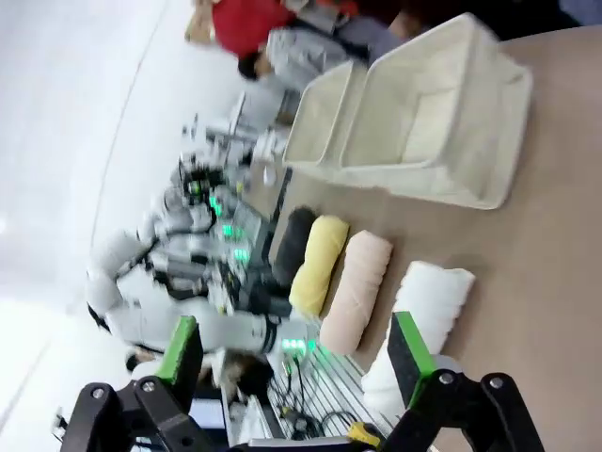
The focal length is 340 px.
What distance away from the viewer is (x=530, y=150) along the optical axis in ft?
1.182

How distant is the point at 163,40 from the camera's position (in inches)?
166.95

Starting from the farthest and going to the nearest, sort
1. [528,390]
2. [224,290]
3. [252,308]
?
[224,290], [252,308], [528,390]

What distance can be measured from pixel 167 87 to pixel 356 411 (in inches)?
194.79

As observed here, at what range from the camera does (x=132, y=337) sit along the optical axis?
0.871 metres

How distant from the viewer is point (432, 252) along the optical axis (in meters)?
0.496

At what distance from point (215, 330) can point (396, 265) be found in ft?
2.007

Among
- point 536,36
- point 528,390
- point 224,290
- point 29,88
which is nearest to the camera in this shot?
point 528,390

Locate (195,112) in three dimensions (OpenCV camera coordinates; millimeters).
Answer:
(-1561, -1753, 4632)

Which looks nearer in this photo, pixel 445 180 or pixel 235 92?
pixel 445 180

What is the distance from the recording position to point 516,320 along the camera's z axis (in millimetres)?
331

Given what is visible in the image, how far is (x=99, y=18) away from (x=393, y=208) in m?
5.544

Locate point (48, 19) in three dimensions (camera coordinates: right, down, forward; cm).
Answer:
(-394.7, -331.7, 345.3)

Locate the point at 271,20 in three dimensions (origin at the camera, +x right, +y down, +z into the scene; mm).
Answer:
(-246, -1706, 2380)

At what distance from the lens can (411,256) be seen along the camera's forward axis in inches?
21.17

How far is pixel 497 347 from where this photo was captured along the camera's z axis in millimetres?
345

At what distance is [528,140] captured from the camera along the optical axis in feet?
1.196

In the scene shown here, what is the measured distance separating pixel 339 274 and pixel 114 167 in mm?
4733

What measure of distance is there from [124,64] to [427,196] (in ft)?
16.957

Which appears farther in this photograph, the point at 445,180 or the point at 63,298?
the point at 63,298

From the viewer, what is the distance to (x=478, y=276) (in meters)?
0.404

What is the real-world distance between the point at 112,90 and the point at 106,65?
0.424 meters

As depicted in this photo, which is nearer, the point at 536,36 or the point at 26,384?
the point at 536,36
